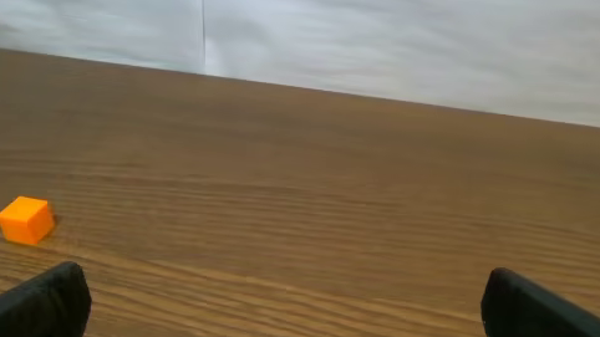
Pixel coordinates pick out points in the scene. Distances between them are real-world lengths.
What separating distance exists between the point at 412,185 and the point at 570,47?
32.4cm

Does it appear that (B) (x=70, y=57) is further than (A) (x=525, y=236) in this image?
Yes

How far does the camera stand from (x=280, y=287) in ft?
1.02

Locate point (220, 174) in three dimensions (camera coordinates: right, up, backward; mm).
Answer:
(-84, -7, -427)

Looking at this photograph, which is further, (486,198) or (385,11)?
(385,11)

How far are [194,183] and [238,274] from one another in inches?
5.07

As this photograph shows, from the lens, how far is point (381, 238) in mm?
370

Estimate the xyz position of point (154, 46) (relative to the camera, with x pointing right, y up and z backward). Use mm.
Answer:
(-230, 193, -632)

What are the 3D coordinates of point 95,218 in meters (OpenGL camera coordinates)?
(-0.182, -0.044, -0.354)

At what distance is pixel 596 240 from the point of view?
1.300ft

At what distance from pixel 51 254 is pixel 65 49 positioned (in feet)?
1.55

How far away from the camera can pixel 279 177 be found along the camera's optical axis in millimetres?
433

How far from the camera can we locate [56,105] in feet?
1.70

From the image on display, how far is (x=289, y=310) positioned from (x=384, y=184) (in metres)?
0.19

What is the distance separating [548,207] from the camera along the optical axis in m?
0.43

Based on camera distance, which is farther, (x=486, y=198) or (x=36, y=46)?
(x=36, y=46)

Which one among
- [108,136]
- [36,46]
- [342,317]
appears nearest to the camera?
[342,317]

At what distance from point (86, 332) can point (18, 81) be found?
466 millimetres

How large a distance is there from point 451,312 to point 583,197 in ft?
0.85

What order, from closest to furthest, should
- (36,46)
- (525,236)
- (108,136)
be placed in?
(525,236) → (108,136) → (36,46)

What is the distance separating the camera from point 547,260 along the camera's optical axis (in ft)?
1.20

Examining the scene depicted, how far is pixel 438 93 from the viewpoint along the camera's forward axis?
617mm

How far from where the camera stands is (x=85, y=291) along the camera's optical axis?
0.316 ft
